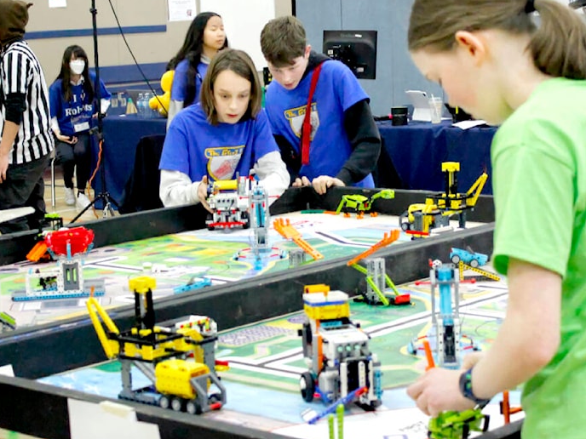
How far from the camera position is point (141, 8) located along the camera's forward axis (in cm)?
1059

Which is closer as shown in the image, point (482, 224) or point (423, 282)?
point (423, 282)

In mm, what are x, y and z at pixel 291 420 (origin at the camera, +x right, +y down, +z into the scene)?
(-2, 292, 1587)

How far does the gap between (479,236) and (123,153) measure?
4.86 meters

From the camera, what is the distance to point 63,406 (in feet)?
5.13

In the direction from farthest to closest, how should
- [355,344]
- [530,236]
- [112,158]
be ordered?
[112,158] > [355,344] > [530,236]

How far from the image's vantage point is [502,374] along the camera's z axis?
46.3 inches

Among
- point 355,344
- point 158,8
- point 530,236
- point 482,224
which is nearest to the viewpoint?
point 530,236

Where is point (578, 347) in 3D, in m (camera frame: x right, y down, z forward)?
(0.31, 0.14, 1.19)

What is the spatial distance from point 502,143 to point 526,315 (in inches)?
7.3

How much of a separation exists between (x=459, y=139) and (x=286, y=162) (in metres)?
2.03

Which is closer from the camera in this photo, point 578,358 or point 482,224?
point 578,358

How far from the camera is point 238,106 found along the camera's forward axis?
133 inches

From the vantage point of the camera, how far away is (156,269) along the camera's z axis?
2707mm

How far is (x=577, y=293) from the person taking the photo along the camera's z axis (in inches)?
47.0

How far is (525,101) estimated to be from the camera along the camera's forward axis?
123 cm

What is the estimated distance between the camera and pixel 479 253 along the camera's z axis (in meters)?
2.60

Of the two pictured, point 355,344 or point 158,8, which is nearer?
point 355,344

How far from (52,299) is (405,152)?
12.5ft

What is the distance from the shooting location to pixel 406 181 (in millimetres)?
6037

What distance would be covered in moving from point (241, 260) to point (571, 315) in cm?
163

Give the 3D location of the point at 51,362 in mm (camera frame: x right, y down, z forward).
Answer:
(-418, 247, 1901)

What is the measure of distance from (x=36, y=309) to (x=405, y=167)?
3898 millimetres
